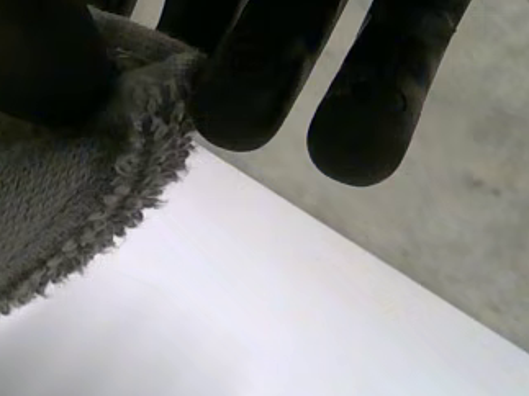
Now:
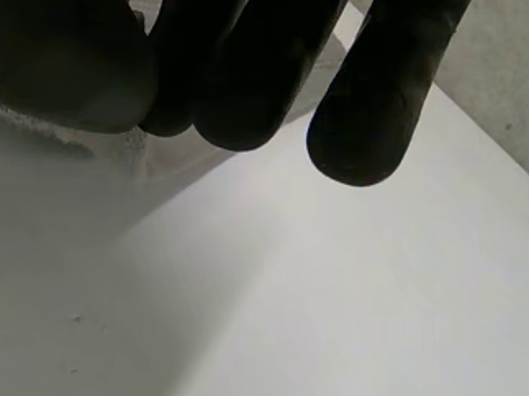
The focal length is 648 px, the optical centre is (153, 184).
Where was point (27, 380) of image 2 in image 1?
out of view
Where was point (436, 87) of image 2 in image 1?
[328, 229]
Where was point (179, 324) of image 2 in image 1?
out of view
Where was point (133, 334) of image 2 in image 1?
out of view
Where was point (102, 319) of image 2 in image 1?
out of view
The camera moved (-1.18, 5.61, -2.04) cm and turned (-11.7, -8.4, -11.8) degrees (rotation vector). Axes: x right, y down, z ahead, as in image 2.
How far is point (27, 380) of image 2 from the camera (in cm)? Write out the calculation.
Match in image 1: out of view, so can't triangulate
Depth ≈ 15.3 cm
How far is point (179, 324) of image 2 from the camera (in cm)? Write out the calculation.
Match in image 1: out of view, so can't triangulate
Depth ≈ 19.1 cm
